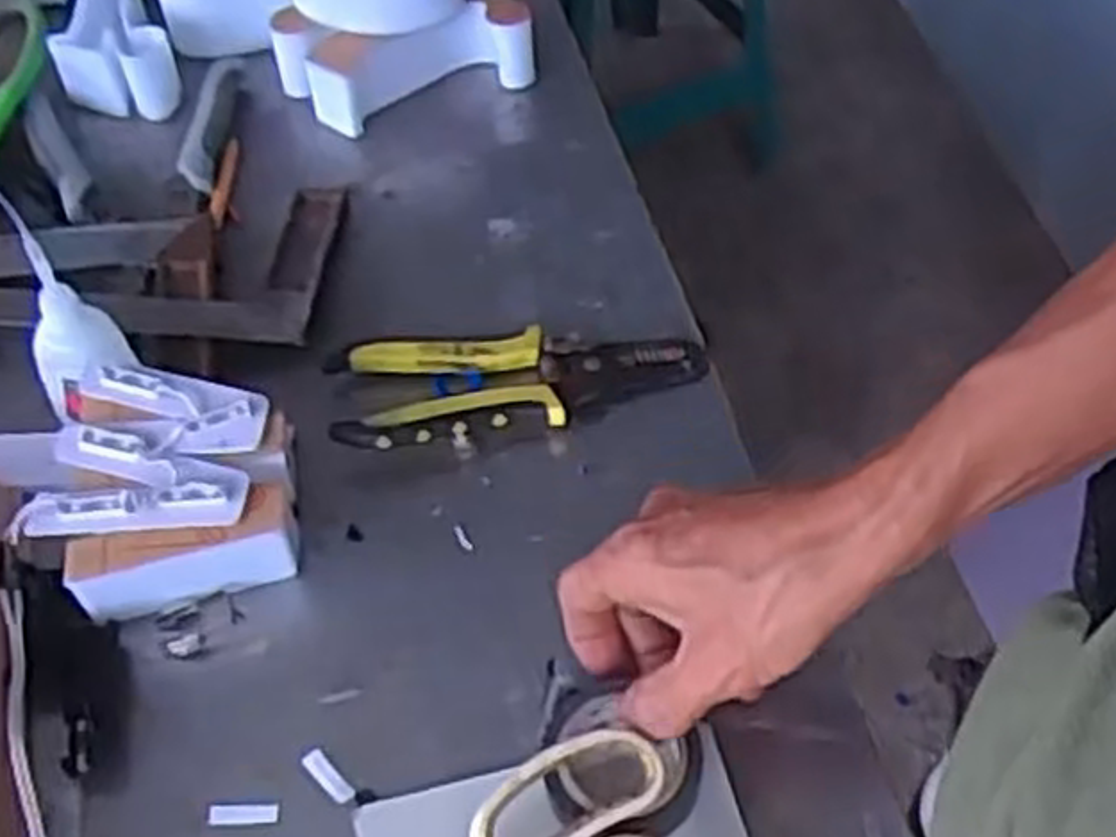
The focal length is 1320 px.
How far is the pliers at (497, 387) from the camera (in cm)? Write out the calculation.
Edges: (342, 375), (705, 346)
Actual size across the view ≈ 16.9 cm
Size in pixels = √((705 − 342)² + (375 − 346)²) = 364 px
Depth = focal length × actual size ÷ size in pixels = 1320 × 16.9 ÷ 364 = 61.3 cm
